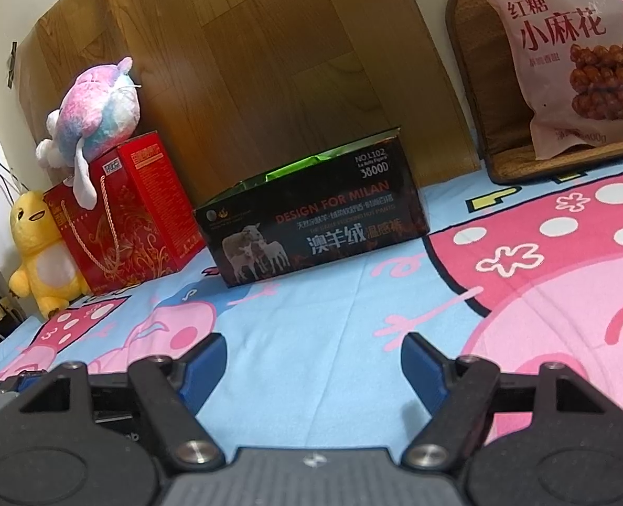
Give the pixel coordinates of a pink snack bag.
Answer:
(584, 47)
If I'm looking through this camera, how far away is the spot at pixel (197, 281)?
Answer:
42.4 cm
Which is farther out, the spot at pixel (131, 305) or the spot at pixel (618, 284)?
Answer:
the spot at pixel (131, 305)
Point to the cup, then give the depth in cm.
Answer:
I'd need a view that shows the cup, and this one doesn't.
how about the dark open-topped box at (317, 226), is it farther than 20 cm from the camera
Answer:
yes
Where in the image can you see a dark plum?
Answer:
This photo doesn't show any dark plum.
